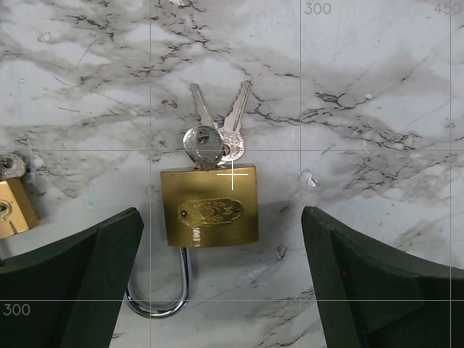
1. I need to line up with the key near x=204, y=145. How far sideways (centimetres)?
My estimate is 0.8 centimeters to the left.
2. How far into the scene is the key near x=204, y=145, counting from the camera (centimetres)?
The key near x=204, y=145 sits about 14.1 centimeters away.
